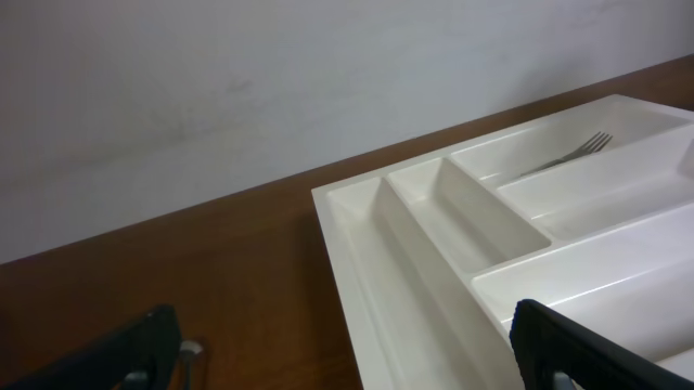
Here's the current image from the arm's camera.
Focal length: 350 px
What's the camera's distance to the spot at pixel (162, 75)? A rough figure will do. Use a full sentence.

From where the picture was taken, the spot at pixel (162, 75) is about 0.51 m away.

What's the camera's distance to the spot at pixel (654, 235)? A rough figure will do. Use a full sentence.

From where the picture was taken, the spot at pixel (654, 235) is about 0.28 m away.

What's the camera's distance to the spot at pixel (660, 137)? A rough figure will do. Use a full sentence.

From where the picture was taken, the spot at pixel (660, 137) is about 0.37 m away.

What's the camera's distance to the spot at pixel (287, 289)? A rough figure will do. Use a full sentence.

From where the picture was taken, the spot at pixel (287, 289) is about 0.37 m away.

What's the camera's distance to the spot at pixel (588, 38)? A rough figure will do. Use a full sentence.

From where the picture was taken, the spot at pixel (588, 38) is about 0.63 m away.

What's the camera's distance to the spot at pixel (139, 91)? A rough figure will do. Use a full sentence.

From where the picture was taken, the spot at pixel (139, 91) is about 0.51 m away.

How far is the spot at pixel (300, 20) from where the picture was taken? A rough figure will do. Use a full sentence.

The spot at pixel (300, 20) is at a depth of 0.52 m.

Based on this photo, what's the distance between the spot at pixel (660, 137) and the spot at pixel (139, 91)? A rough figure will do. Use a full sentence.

The estimated distance from the spot at pixel (139, 91) to the spot at pixel (660, 137) is 0.66 m.

